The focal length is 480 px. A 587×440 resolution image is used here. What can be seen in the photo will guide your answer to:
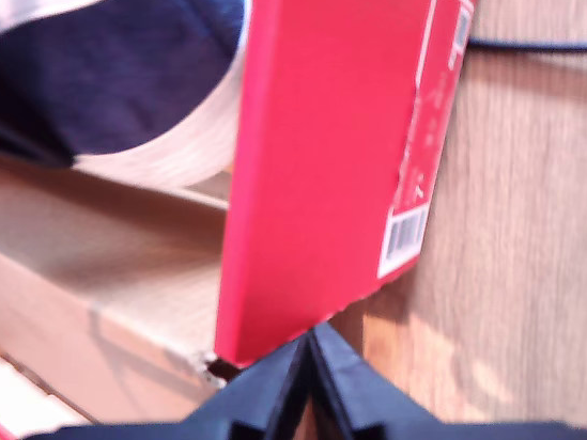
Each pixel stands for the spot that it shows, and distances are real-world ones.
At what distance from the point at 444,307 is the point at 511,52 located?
9.8cm

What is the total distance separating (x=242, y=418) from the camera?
0.262 ft

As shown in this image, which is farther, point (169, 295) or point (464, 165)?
point (464, 165)

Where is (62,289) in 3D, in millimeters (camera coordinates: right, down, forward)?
(-72, 22, 151)

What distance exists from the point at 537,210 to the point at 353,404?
0.120 meters

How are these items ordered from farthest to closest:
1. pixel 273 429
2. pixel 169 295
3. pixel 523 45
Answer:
pixel 523 45 > pixel 169 295 > pixel 273 429

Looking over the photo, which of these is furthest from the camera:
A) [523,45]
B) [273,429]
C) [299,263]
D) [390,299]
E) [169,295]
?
[390,299]

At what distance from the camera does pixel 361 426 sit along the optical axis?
74mm

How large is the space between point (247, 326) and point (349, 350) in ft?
0.082

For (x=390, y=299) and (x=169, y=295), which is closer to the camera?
(x=169, y=295)

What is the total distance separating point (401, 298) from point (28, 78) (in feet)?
0.508

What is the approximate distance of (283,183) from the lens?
0.096 metres

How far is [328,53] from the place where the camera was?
0.321 feet

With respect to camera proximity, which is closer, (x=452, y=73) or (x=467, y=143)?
(x=452, y=73)

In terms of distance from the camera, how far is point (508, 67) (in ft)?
0.557

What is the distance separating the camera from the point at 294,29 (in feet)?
0.287

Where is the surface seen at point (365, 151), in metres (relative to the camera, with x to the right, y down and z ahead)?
(0.018, -0.017, 0.121)

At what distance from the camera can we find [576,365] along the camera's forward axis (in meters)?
0.169

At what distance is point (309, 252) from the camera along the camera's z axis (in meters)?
0.110

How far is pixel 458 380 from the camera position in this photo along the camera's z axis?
0.638 ft

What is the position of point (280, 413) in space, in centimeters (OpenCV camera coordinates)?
(-0.2, 3.4, 8.6)
